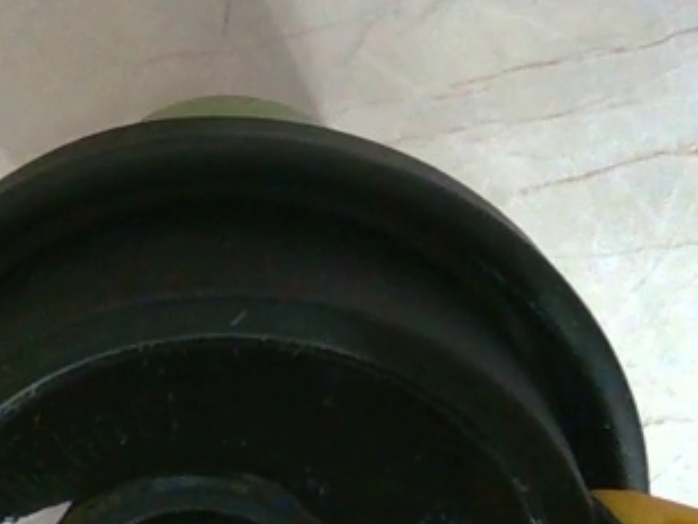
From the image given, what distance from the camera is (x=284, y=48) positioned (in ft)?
0.605

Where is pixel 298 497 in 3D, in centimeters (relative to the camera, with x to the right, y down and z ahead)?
(-0.5, 2.1, 8.0)

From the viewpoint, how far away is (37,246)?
0.266ft

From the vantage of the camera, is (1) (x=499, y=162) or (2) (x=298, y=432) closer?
(2) (x=298, y=432)

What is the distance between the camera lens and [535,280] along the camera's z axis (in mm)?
89

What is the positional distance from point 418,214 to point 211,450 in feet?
0.094

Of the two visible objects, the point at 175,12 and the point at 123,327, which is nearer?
the point at 123,327

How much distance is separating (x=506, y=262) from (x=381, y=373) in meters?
0.020

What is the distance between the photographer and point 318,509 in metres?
0.081

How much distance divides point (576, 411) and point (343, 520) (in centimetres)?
2.8

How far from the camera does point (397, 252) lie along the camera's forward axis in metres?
0.084

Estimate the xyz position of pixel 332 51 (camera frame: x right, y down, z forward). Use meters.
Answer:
(-0.004, -0.044, 0.186)

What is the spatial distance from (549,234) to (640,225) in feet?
0.066

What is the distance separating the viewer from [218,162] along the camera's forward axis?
0.080 metres

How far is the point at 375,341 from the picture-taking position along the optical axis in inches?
2.86

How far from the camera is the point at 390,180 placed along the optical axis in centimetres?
8.3

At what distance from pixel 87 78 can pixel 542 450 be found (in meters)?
0.136

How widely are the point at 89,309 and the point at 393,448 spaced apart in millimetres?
29

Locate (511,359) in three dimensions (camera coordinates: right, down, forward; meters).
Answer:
(0.014, 0.009, 0.084)

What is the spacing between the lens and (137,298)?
0.070 m
